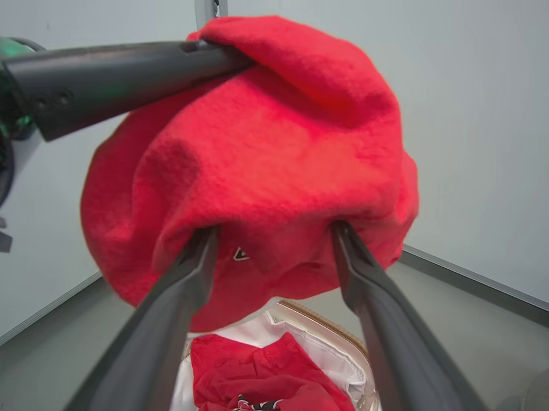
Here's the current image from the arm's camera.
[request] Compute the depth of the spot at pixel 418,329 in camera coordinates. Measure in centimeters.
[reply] 6.5
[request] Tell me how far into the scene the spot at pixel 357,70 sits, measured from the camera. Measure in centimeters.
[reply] 10.3
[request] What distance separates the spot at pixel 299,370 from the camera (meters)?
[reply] 0.438
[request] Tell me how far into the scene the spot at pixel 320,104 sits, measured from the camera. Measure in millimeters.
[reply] 112
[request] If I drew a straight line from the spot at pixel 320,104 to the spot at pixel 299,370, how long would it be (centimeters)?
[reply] 44.4
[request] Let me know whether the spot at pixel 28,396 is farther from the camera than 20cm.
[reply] Yes.
